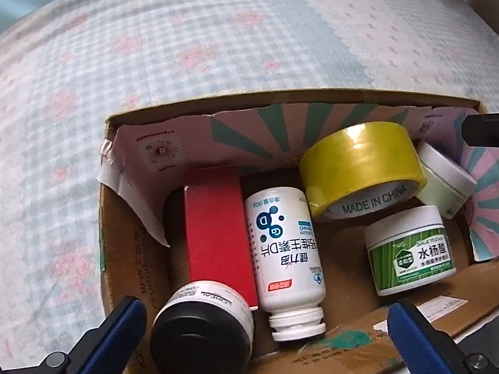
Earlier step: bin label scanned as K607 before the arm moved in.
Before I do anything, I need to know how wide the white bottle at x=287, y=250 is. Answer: That'd be about 47 mm.
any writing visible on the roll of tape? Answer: Yes, there is printed text on the inside of the roll.
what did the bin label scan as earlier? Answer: K607
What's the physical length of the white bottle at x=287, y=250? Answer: Roughly 109 mm.
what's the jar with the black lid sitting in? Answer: The black-lidded jar is in the open cardboard box.
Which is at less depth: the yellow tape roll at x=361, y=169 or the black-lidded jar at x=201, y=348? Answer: Should be the black-lidded jar.
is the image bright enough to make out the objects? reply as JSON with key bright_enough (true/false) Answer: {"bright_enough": true}
